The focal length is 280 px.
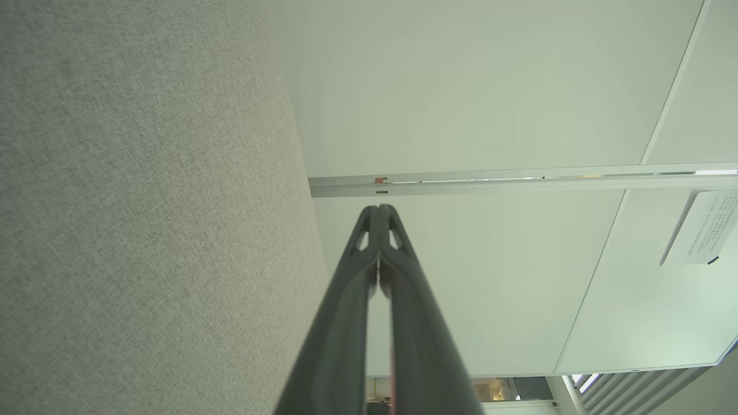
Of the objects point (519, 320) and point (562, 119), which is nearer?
point (562, 119)

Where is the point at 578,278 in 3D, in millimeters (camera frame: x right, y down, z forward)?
(712, 272, 930)

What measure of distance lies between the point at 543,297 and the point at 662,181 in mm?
505

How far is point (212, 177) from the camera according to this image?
0.226 meters

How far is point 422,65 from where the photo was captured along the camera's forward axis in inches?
26.10

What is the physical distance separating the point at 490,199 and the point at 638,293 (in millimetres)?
669

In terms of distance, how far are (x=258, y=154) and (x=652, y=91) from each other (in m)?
0.883

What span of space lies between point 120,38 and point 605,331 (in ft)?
4.895

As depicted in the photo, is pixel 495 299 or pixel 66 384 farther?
pixel 495 299

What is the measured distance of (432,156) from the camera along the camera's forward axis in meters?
0.779

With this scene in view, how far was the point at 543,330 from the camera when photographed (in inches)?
41.91

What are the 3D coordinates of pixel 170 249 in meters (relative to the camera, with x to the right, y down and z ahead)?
(-0.133, 0.035, 0.186)

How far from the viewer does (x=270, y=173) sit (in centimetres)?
33.0

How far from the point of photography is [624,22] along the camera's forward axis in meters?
0.571

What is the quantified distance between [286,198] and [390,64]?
18.26 inches

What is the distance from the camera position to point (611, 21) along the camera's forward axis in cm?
57.3

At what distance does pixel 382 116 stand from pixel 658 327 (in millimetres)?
1294

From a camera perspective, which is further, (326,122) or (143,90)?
(326,122)

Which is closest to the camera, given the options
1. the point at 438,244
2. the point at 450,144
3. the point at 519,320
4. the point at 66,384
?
the point at 66,384

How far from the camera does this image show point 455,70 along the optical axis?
2.171ft

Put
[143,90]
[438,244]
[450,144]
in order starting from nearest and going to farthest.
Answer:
[143,90]
[450,144]
[438,244]

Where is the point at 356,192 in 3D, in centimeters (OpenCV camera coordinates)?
(-3.8, -1.8, 85.1)

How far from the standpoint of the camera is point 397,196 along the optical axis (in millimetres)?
851
